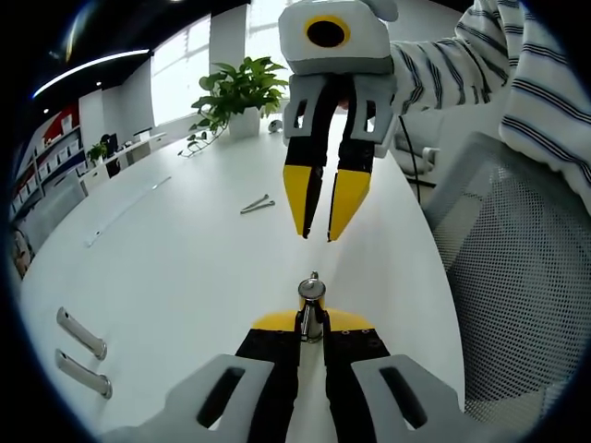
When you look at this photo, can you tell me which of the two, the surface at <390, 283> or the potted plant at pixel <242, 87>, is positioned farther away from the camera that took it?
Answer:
potted plant at pixel <242, 87>
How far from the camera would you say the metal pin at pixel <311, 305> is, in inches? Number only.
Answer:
3.7
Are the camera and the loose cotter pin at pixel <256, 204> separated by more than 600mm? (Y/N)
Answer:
N
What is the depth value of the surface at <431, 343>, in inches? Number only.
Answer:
4.5
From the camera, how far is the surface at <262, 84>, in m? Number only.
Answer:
0.589
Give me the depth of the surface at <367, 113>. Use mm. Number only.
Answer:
112
